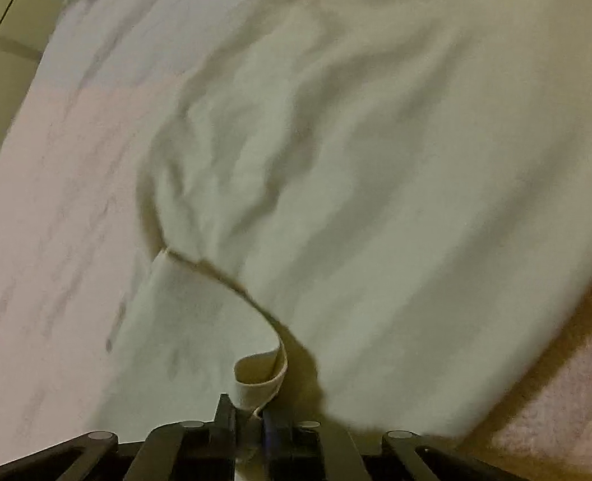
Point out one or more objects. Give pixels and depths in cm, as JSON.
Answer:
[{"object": "cream garment", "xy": [384, 170], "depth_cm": 17.8}]

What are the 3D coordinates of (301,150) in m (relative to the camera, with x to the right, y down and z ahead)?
(0.003, -0.046, 0.212)

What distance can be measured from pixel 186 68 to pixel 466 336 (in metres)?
0.31

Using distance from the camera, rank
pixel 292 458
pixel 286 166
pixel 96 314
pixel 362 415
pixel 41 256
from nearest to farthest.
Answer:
pixel 292 458 → pixel 362 415 → pixel 286 166 → pixel 96 314 → pixel 41 256

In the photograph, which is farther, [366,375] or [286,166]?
[286,166]

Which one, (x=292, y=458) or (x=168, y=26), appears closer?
(x=292, y=458)

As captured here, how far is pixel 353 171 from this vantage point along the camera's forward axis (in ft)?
0.62

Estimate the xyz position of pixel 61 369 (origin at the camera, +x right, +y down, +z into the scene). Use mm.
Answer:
(-233, 123, 362)

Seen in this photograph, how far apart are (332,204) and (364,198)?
1.7 cm

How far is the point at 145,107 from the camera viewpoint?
0.37 meters

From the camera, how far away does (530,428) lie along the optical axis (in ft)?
0.40

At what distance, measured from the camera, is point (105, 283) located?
0.33 m

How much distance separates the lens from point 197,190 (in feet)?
0.86

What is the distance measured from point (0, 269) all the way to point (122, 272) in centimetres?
50.1

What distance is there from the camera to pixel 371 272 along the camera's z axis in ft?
0.57

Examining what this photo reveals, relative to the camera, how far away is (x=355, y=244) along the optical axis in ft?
0.60

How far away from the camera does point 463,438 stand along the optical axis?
0.13m
